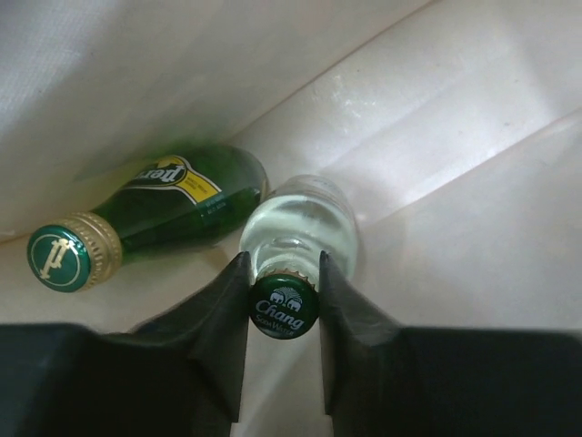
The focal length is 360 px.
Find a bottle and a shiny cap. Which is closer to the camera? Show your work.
Bottle: at (306, 218), depth ≈ 16.9 cm
Shiny cap: at (74, 252), depth ≈ 12.0 cm
Compare the depths: 12.0 < 16.9
Answer: shiny cap
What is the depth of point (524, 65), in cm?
24.6
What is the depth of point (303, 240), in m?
0.162
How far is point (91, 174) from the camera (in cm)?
14.7
